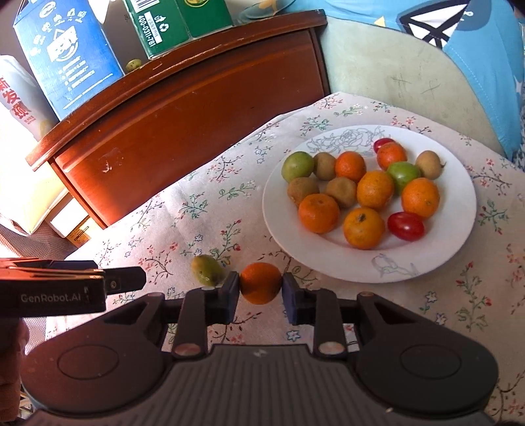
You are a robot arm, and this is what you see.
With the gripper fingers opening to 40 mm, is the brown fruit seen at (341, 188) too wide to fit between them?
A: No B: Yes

A

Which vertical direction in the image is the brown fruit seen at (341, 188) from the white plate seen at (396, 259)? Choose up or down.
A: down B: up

B

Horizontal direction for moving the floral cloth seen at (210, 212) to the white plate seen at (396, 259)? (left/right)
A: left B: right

B

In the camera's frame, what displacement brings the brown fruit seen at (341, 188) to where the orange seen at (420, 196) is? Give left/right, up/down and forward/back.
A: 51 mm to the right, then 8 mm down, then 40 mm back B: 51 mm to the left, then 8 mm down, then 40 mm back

A

